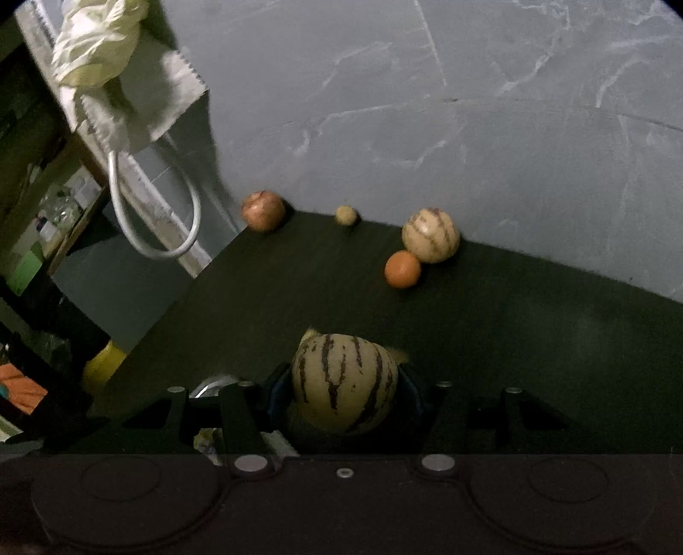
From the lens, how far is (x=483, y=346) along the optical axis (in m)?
0.222

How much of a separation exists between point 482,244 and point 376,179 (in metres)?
0.129

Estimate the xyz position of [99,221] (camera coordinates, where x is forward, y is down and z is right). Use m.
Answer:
(0.781, -0.229, -0.781)

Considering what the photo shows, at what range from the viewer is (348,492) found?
0.048 m

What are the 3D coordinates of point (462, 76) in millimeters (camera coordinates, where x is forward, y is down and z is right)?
(178, -154, 84)

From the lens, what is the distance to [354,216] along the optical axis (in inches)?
14.98

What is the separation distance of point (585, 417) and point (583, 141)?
0.184m

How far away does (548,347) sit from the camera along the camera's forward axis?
0.650 feet

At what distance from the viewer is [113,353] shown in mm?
1263

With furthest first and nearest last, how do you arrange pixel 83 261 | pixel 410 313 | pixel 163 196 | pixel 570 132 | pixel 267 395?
pixel 83 261, pixel 163 196, pixel 410 313, pixel 570 132, pixel 267 395

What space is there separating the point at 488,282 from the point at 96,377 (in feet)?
5.664

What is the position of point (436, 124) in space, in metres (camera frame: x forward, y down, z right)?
(0.227, -0.137, 0.075)

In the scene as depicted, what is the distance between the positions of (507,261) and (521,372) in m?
0.112

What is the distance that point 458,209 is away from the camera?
0.933 feet

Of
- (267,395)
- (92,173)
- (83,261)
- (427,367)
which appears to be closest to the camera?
(267,395)

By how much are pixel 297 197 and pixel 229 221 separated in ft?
1.124

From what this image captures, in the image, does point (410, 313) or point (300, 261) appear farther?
point (300, 261)

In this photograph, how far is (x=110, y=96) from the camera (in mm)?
313

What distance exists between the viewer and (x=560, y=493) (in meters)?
0.039

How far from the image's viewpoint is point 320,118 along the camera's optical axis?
298mm

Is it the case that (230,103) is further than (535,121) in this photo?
Yes

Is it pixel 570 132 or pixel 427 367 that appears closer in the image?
pixel 570 132

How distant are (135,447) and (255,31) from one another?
13.93 inches
